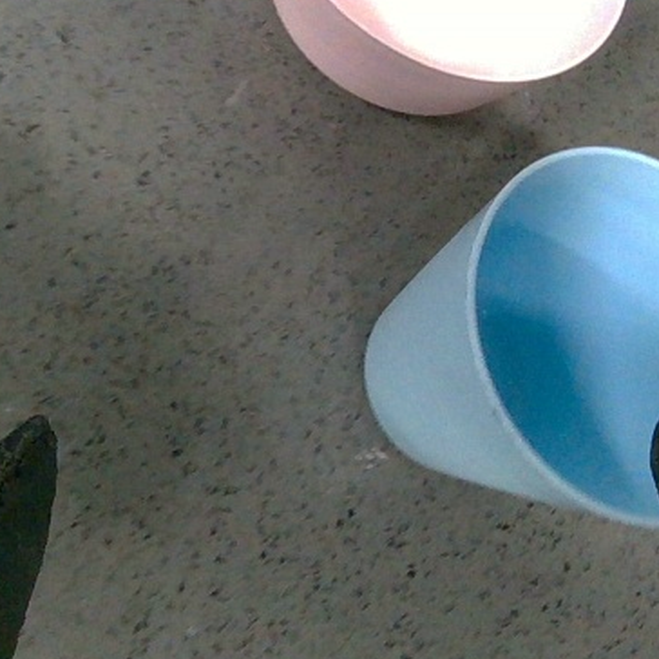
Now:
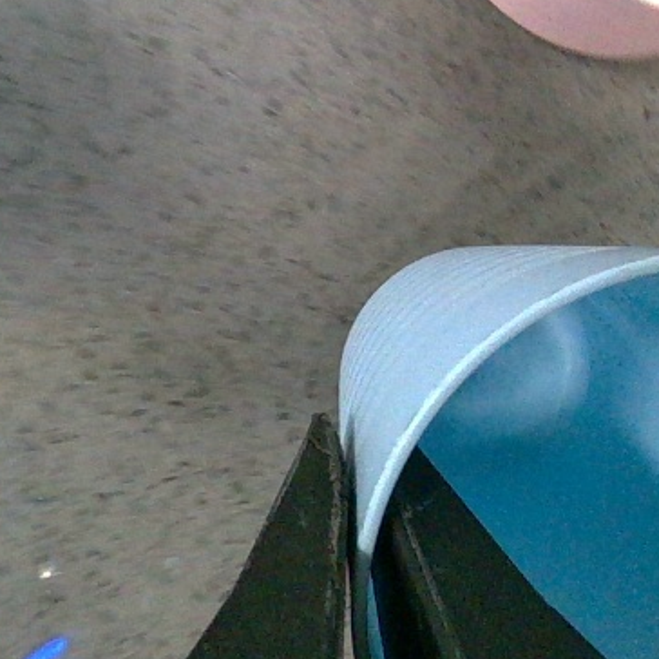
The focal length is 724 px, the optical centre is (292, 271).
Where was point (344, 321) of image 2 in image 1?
[225, 361]
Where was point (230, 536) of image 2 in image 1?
[138, 570]
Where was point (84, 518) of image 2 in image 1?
out of view
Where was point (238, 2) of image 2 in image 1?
[104, 88]
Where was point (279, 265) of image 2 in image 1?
[161, 316]
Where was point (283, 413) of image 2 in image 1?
[177, 450]
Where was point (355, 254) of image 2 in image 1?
[229, 300]
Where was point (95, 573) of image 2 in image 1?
hidden
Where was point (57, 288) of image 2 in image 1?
out of view
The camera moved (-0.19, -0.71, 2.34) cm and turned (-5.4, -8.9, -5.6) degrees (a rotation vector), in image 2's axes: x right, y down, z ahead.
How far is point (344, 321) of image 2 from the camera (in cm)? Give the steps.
Same point in image 1: (225, 361)
Lens distortion: small
Without the rotation = (225, 361) rotated by (5.4, 8.9, 5.6) degrees = (333, 291)
Shift in y = 291 − 321 = -30 px
Pixels from centre = 291 − 271 = 20 px
Depth = (focal length × move down − pixels from centre × move ahead) / shift = (724 × (-0.71) − 20 × 2.34) / (-30) = (-514.04 − 46.8) / (-30) = -560.84 / (-30) = 18.7 cm
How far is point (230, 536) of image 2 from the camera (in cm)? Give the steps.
Same point in image 1: (138, 570)
Lens distortion: small
Without the rotation = (138, 570) rotated by (5.4, 8.9, 5.6) degrees = (232, 477)
Shift in y = 477 − 536 = -59 px
Pixels from centre = 477 − 271 = 206 px
Depth = (focal length × move down − pixels from centre × move ahead) / shift = (724 × (-0.71) − 206 × 2.34) / (-59) = (-514.04 − 482.04) / (-59) = -996.08 / (-59) = 16.9 cm
